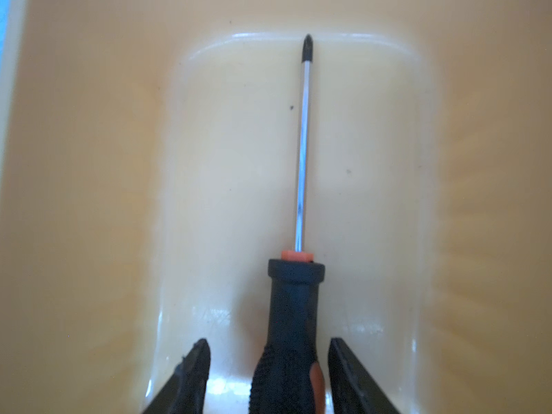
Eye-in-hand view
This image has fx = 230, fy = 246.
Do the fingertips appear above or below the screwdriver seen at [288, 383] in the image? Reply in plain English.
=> In the image, the fingertips are above the screwdriver seen at [288, 383].
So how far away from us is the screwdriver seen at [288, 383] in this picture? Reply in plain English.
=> 8.6cm, roughly.
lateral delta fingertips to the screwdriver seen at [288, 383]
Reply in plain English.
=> Looks like 0.8cm to the right.
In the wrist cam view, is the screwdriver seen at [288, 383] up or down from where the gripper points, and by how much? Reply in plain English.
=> Offset is 0.2cm down.
